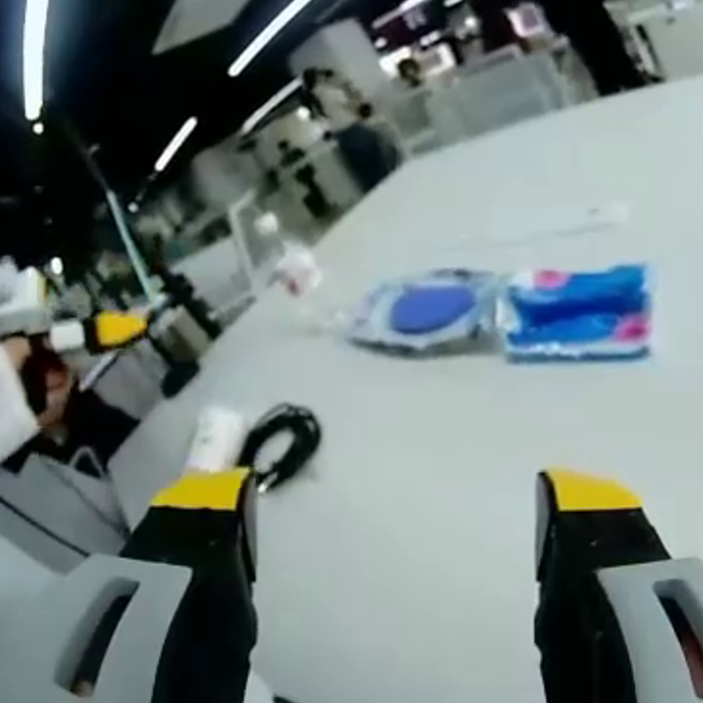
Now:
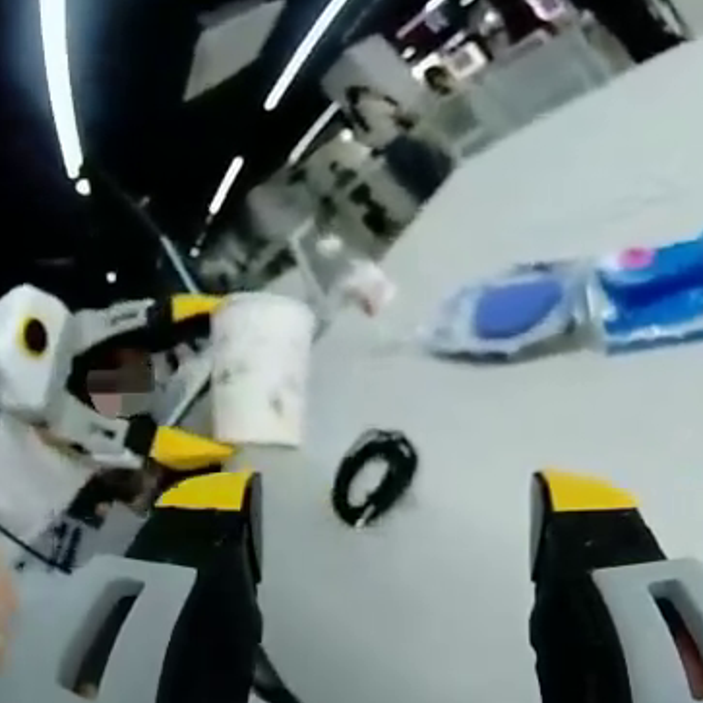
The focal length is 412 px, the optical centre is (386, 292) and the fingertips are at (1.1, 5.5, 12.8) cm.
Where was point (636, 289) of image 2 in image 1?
[543, 308]
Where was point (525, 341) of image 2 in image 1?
[434, 340]
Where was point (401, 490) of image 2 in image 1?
[303, 463]
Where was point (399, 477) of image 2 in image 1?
[303, 450]
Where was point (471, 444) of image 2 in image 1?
[373, 428]
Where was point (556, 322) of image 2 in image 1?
[464, 326]
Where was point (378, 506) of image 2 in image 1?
[281, 474]
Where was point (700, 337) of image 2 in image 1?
[595, 360]
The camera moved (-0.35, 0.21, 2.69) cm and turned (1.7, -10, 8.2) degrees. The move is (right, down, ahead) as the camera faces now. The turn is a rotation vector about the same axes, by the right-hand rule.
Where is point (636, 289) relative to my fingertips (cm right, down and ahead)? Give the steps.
Match in image 1: (543, 308)
Lens distortion: too large to triangulate
Depth by eye ≈ 27.5 cm
Right of the camera ≈ 19.2 cm
Down from the camera ≈ -0.2 cm
From the fingertips = (right, down, depth) − fingertips = (19.2, -0.2, 27.5) − (1.1, 5.5, 12.8) = (18.1, -5.7, 14.7) cm
Between the fingers? no
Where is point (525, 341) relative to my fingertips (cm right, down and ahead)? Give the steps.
Match in image 1: (434, 340)
Lens distortion: small
Without the rotation = (434, 340) rotated by (-1.7, 10, -8.2) degrees = (517, 342)
Parallax in x = 517 − 525 = -8 px, too small to triangulate
Depth by eye ≈ 35.4 cm
Right of the camera ≈ 12.6 cm
Down from the camera ≈ 4.5 cm
From the fingertips = (right, down, depth) − fingertips = (12.6, 4.5, 35.4) − (1.1, 5.5, 12.8) = (11.5, -1.0, 22.6) cm
Between the fingers? no
